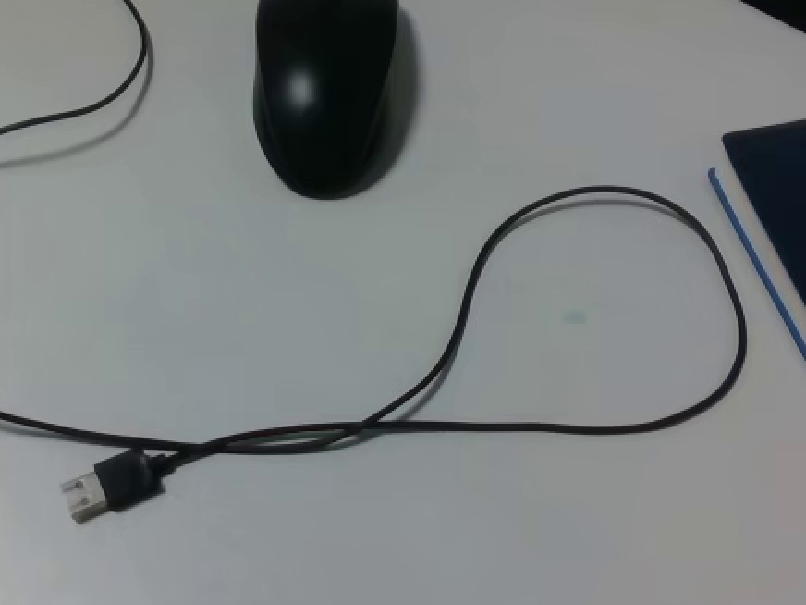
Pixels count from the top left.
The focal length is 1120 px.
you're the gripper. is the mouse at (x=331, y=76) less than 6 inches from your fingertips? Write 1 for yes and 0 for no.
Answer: 0
